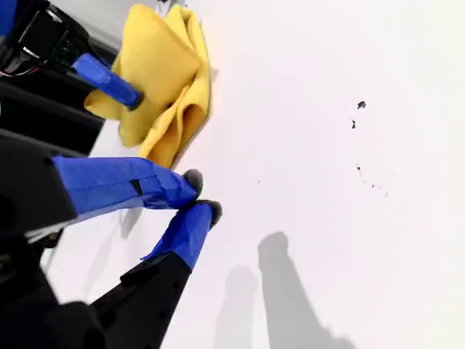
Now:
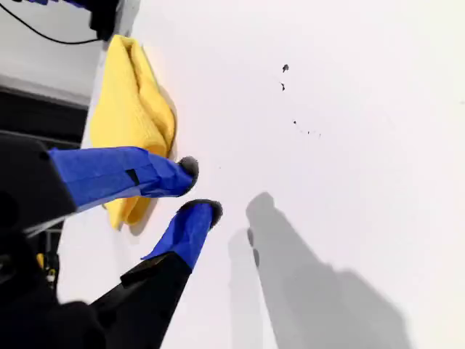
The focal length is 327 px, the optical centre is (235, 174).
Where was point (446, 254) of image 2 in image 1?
out of view
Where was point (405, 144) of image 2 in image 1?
out of view
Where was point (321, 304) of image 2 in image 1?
out of view
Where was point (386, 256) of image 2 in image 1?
out of view
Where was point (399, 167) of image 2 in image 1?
out of view
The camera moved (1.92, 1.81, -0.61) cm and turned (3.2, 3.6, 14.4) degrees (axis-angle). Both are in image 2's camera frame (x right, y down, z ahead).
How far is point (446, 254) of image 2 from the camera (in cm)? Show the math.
Match in image 1: out of view, so can't triangulate
Depth ≈ 9.0 cm
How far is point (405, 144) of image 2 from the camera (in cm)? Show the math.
Match in image 1: out of view, so can't triangulate
Depth ≈ 10.4 cm
